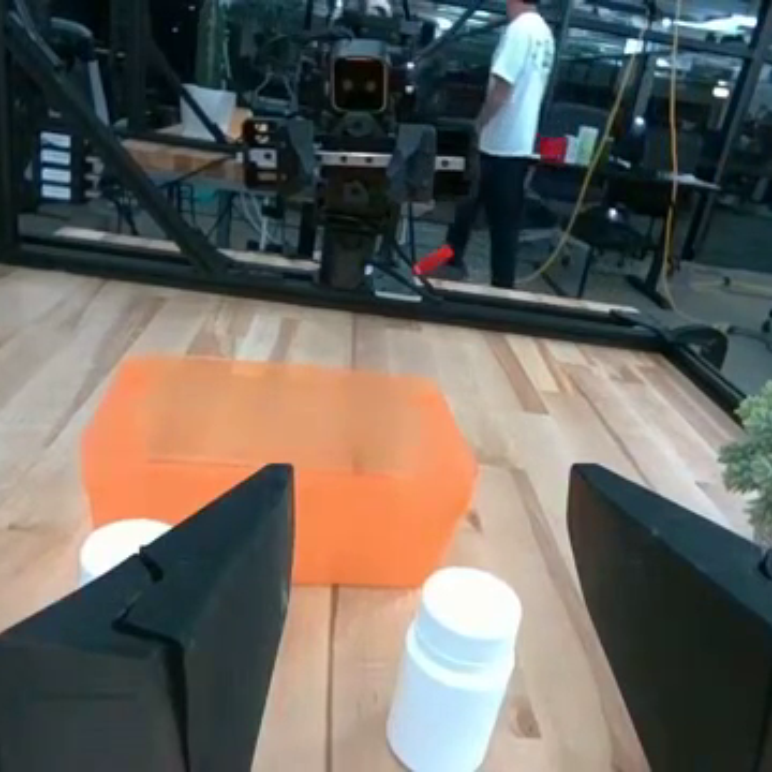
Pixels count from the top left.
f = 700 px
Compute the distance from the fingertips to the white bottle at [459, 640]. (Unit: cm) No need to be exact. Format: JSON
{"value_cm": 14}
